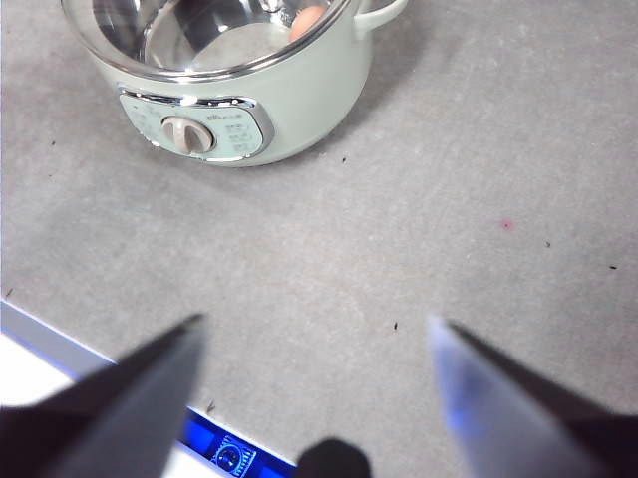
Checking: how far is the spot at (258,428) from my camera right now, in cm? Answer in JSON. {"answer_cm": 35.2}
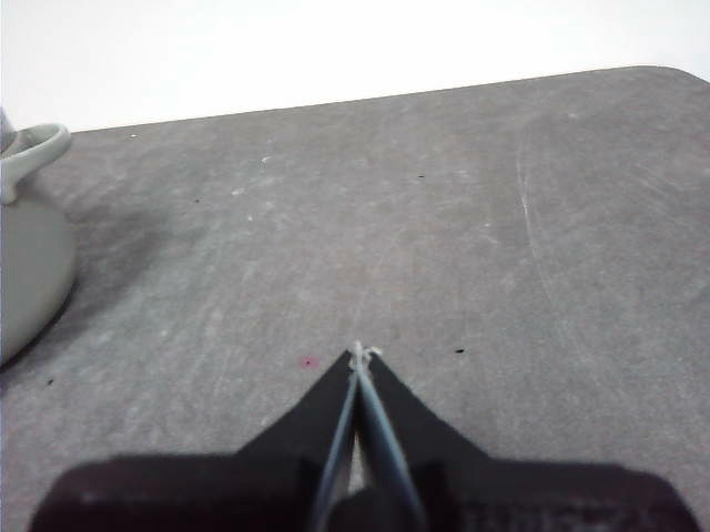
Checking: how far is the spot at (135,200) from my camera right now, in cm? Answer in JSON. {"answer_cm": 51.4}
